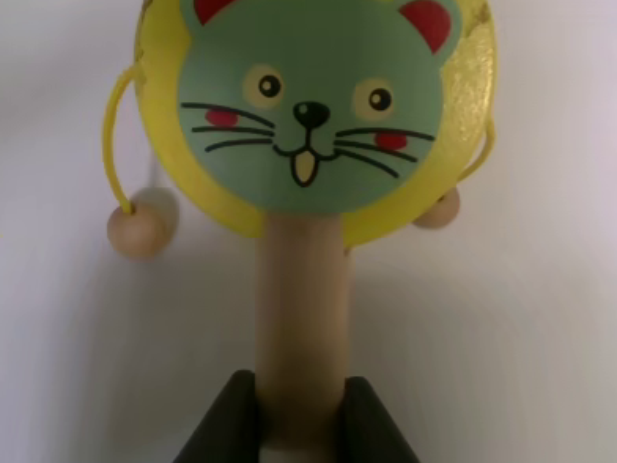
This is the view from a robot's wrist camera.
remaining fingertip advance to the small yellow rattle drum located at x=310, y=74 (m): 0.010
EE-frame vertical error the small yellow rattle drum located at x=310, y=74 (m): 0.056 up
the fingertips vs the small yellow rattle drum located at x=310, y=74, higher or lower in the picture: lower
